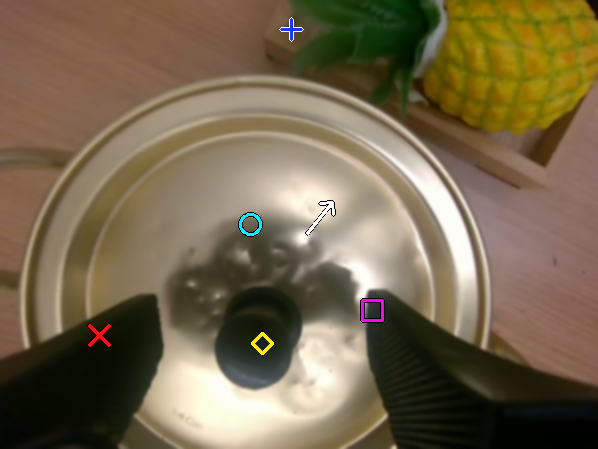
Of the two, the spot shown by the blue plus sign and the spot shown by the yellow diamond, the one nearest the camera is the spot shown by the yellow diamond.
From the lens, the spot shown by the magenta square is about 117mm away.
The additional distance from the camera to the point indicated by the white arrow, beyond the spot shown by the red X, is 47mm.
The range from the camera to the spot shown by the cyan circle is 131mm.
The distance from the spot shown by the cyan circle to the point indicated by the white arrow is 31mm.
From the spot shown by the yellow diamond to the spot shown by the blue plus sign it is 146mm.
